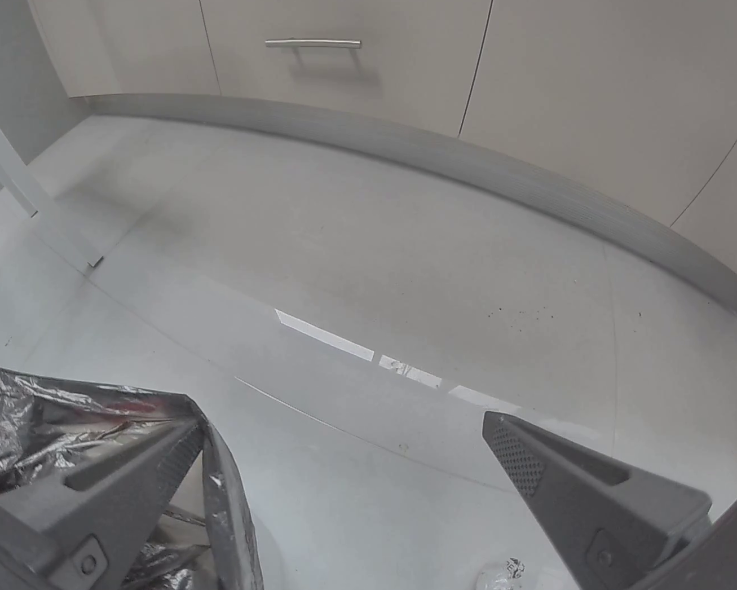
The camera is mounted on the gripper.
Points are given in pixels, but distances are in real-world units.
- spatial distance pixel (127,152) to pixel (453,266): 78.8 cm
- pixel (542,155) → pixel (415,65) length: 22.0 cm
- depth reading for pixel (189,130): 57.9 cm
